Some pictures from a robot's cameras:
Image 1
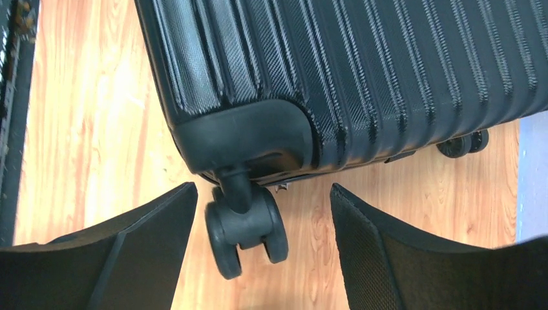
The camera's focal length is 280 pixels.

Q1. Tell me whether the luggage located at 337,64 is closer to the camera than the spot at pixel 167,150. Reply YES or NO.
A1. YES.

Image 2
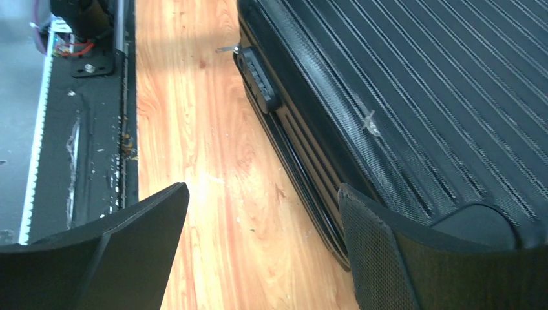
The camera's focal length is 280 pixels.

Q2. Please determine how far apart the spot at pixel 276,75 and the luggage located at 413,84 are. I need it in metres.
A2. Roughly 0.114 metres.

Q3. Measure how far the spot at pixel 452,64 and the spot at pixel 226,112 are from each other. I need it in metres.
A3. Straight line: 0.320 metres.

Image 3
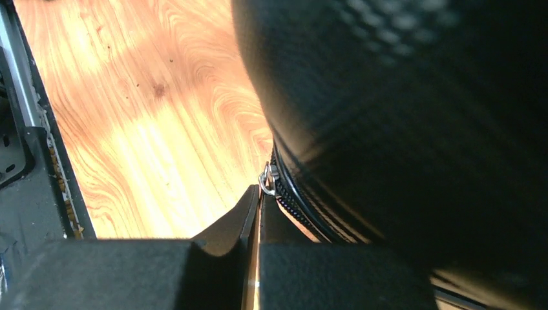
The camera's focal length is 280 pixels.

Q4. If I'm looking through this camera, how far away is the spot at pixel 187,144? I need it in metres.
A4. Estimated at 0.261 metres.

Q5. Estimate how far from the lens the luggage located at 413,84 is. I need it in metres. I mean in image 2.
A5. I'd say 0.214 metres.

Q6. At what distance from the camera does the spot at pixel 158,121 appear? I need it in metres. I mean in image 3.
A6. Depth: 0.275 metres.

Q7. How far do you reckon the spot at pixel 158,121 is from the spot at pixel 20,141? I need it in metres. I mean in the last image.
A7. Approximately 0.154 metres.

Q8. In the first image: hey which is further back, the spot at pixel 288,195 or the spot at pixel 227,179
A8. It would be the spot at pixel 288,195.

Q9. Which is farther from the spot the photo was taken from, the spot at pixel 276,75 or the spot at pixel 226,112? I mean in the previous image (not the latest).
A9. The spot at pixel 226,112, by depth.

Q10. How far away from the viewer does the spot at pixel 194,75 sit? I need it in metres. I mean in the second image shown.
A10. Maybe 0.480 metres.

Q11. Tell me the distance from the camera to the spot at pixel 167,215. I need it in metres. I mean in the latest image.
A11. Roughly 0.244 metres from the viewpoint.

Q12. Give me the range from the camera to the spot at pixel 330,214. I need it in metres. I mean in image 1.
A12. Estimated at 0.388 metres.

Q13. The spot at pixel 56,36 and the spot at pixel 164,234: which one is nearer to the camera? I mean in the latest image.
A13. The nearer one is the spot at pixel 164,234.

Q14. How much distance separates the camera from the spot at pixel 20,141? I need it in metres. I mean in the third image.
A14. 0.289 metres or so.

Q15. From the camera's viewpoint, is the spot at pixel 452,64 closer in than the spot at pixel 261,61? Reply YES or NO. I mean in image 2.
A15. YES.

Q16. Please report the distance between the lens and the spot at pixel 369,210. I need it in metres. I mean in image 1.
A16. About 0.102 metres from the camera.

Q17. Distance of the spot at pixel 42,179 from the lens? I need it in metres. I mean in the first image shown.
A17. Its depth is about 0.318 metres.

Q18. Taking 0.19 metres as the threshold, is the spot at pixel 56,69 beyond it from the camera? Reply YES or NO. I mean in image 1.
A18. YES.

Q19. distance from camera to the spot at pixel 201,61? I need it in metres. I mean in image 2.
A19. Estimated at 0.491 metres.

